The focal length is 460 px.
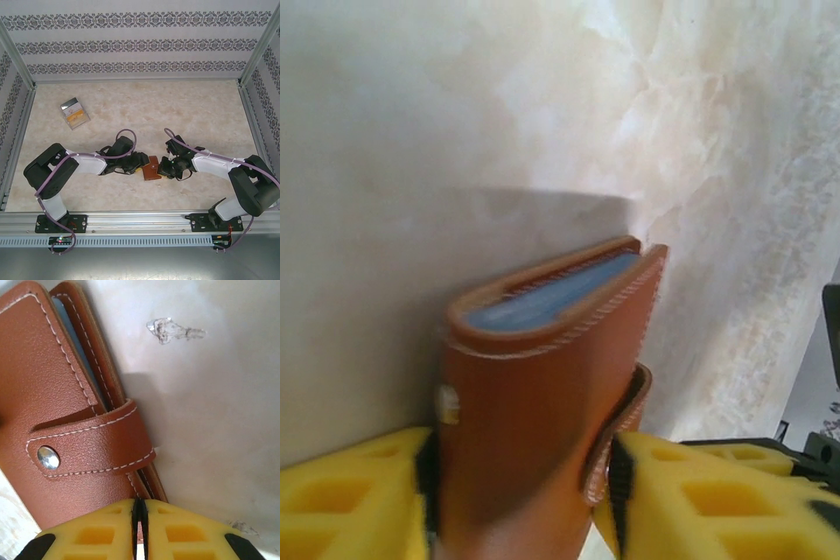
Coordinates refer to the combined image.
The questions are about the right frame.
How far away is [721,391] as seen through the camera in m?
0.28

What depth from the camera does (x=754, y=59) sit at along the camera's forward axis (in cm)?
16.7

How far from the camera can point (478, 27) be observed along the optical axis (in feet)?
0.24

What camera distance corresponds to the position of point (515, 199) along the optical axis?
0.305ft

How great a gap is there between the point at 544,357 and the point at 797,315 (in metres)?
0.39

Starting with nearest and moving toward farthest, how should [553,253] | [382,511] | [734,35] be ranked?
[382,511], [553,253], [734,35]

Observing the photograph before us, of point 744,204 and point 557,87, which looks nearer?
point 557,87

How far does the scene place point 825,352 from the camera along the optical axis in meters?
0.56

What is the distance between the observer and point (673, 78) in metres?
0.13

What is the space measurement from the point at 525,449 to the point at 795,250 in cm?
29.8

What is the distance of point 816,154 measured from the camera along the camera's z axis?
0.928 ft

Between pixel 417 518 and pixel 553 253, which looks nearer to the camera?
pixel 417 518

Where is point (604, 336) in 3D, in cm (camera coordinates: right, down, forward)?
(0.9, 1.1, 9.0)

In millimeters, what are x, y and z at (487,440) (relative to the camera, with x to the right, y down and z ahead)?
(-12, 27, 76)

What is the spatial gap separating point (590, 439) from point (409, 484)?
0.04 meters

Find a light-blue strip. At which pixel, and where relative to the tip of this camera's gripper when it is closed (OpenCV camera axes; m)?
[547,294], offset (0.004, -0.032, -0.002)

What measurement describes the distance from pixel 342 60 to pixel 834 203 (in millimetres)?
404

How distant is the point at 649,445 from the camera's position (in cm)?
8.3
